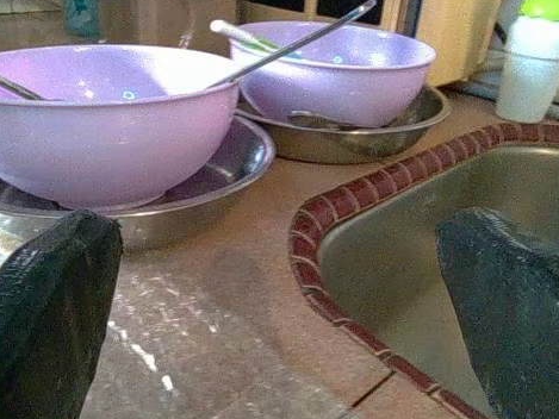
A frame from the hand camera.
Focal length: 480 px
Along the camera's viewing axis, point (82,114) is 16 cm out.
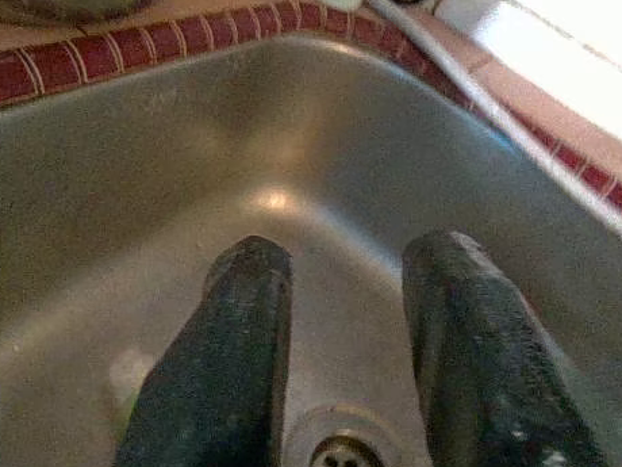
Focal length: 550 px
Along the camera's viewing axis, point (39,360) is 28 cm out.
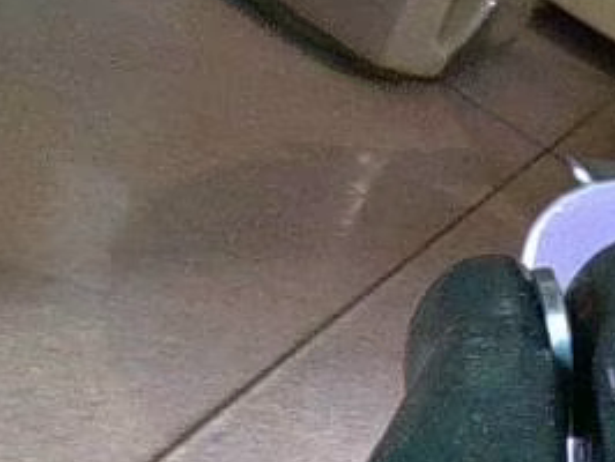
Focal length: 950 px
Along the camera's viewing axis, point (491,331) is 8 cm out.
